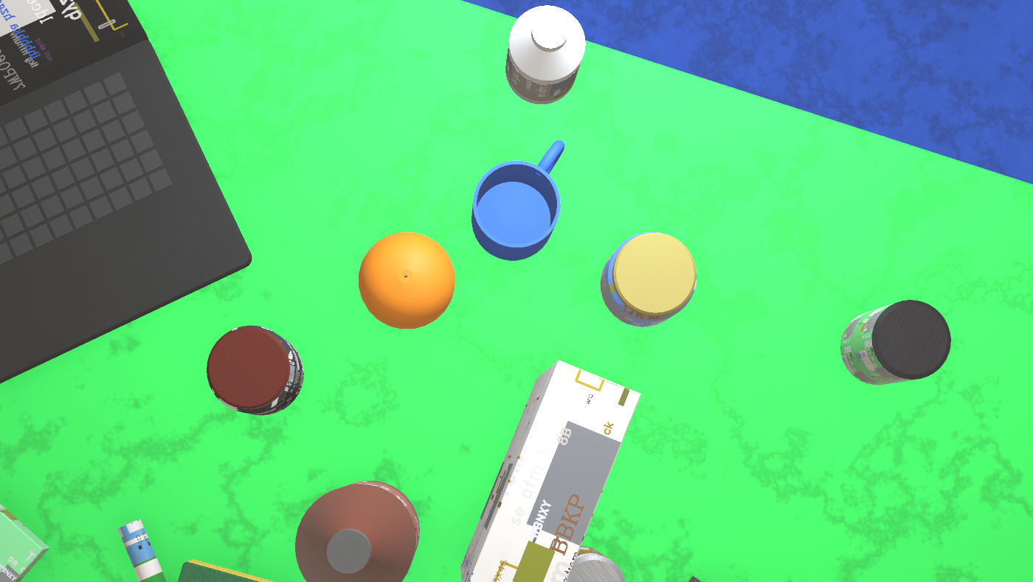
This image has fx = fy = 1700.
Weighing the point at (607, 432) against the jar at pixel (648, 279) for camera distance, the nearer is the point at (607, 432).
Along the camera's viewing axis, the mug at pixel (517, 207) is 1.5 meters out.
The distance between the camera and the point at (80, 240) comes out to 1.5 meters.
Looking through the camera, the point at (593, 521) is about 1.5 meters away.
Relative to the camera, the can at pixel (896, 343) sits at a depth of 1.4 meters.
